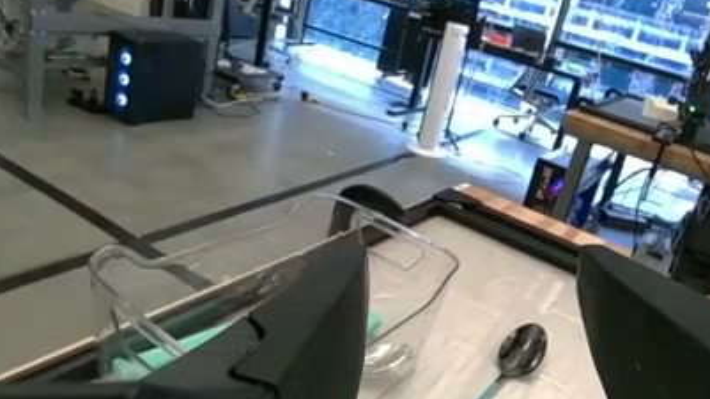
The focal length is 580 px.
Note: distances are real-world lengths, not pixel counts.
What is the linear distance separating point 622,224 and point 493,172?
108.6cm

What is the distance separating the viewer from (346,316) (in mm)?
86

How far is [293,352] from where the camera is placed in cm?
6.7

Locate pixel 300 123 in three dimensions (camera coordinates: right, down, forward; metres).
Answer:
(-0.359, -0.515, 3.914)

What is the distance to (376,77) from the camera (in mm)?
5277

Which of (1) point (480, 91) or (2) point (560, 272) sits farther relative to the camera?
(1) point (480, 91)

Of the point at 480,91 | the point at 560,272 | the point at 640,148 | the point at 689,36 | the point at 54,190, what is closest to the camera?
the point at 560,272

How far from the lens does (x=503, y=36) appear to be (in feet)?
13.951

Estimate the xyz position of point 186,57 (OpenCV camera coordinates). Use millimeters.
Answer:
(-951, -813, 3367)

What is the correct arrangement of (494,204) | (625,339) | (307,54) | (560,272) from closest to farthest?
(625,339), (560,272), (494,204), (307,54)

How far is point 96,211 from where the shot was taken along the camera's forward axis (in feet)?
7.721

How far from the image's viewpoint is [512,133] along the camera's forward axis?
4.708 metres

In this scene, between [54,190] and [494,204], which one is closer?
[494,204]

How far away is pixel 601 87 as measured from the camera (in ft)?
13.520

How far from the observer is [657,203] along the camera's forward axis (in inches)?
116.68

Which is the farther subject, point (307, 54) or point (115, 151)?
point (307, 54)

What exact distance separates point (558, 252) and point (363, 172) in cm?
252.8

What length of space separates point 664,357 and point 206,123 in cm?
364.1

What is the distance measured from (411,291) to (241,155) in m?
2.695

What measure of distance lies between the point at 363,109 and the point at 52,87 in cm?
210.3

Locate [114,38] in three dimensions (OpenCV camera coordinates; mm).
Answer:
(-1282, -868, 3192)

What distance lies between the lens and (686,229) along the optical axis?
2.237 feet

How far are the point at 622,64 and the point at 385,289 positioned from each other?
4103 millimetres
